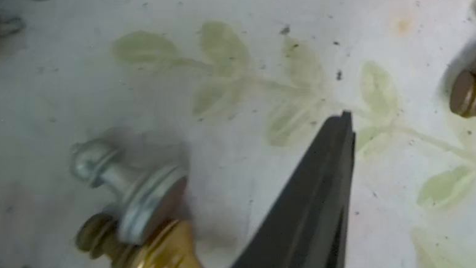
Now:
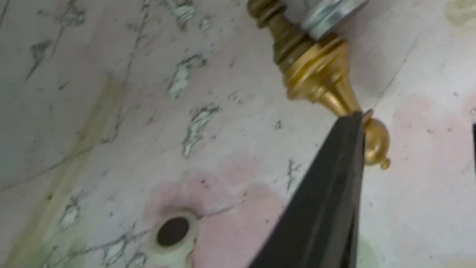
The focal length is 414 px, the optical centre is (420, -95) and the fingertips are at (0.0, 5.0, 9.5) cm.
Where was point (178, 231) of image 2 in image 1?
out of view
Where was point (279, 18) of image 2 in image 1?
[111, 238]
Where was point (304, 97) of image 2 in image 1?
out of view
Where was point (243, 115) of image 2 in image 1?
out of view
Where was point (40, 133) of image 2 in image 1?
out of view
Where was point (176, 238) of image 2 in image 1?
out of view
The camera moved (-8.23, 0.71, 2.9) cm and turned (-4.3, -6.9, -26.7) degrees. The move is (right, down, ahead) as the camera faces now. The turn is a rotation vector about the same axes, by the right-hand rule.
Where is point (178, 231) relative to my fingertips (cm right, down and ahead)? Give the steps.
Match in image 1: out of view, so can't triangulate
Estimated depth ≈ 14.7 cm
Right of the camera ≈ -8.6 cm
Down from the camera ≈ 10.9 cm
From the fingertips = (right, down, depth) − fingertips = (-8.6, 10.9, 14.7) − (0.0, 5.0, 9.5) = (-8.6, 5.9, 5.2) cm
Is that point where the fingertips would close? no
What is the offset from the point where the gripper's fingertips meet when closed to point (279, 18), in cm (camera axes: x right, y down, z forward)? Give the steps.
Match in image 1: (111, 238)
Lens distortion: small
Corrected for the turn = (111, 238) rotated by (4.3, 6.9, 26.7) degrees = (100, 26)
Parallax in x = 100 − 279 = -179 px
Pixels from centre = 100 − 420 = -320 px
Depth = (focal length × move right − pixels from centre × move ahead) ÷ parallax = (414 × (-8.23) − (-320) × 2.9) ÷ (-179) = (-3407.22 − (-928)) ÷ (-179) = -2479.22 ÷ (-179) = 13.9 cm
Right of the camera ≈ -4.7 cm
Down from the camera ≈ 3.6 cm
From the fingertips = (right, down, depth) − fingertips = (-4.7, 3.6, 13.9) − (0.0, 5.0, 9.5) = (-4.7, -1.4, 4.4) cm
Is that point where the fingertips would close? no
